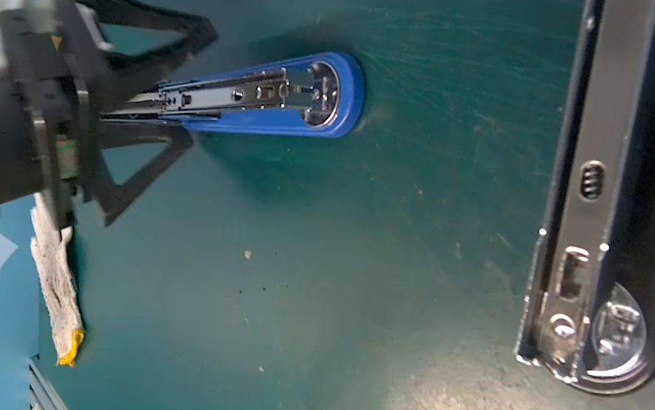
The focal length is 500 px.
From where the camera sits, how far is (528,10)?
17.9cm

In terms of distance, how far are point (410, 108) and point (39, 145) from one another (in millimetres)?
161

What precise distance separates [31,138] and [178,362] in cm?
21.1

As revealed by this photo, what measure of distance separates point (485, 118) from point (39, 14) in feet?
0.624

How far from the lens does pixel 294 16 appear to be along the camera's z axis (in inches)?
10.13

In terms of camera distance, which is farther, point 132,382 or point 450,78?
point 132,382

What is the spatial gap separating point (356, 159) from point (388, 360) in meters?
0.084

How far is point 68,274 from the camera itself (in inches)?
20.30

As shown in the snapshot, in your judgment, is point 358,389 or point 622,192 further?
point 358,389

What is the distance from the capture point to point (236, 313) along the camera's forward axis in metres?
0.306

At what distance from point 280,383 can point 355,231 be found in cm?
10.1

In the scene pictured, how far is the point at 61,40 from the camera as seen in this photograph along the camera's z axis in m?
0.203

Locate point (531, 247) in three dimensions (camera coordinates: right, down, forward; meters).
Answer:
(0.067, 0.013, 0.182)

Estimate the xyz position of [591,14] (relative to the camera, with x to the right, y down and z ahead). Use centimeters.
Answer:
(6.6, -4.6, 14.0)

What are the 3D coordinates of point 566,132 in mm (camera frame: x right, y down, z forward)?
(62, -18, 145)

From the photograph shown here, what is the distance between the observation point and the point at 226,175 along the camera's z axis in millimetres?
308

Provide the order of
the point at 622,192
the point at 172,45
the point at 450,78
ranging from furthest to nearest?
the point at 172,45
the point at 450,78
the point at 622,192

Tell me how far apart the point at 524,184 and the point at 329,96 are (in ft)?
0.296

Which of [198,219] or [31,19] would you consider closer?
[31,19]

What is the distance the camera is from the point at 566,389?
0.176 m

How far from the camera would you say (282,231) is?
0.272 metres

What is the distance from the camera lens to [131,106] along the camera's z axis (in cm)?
29.8

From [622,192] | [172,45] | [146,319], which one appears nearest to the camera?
[622,192]
